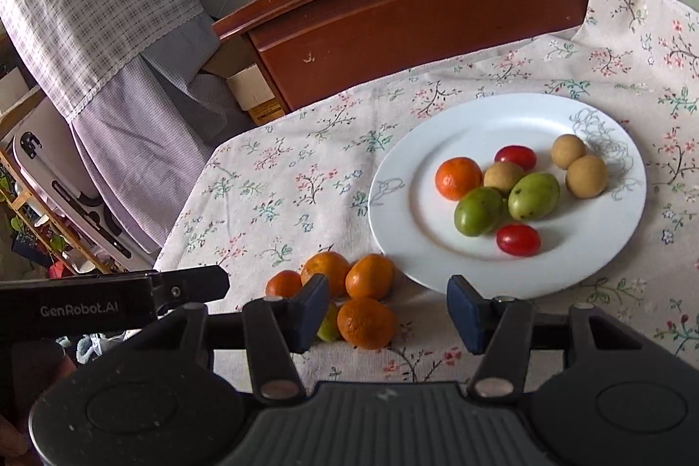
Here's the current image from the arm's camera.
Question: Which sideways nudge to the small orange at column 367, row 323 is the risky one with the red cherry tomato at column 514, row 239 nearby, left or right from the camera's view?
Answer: right

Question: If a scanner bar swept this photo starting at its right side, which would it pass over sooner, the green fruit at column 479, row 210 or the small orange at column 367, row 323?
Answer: the green fruit

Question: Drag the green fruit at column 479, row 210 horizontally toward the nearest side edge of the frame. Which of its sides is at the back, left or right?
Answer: left

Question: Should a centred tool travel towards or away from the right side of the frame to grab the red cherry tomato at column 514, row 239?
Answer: towards

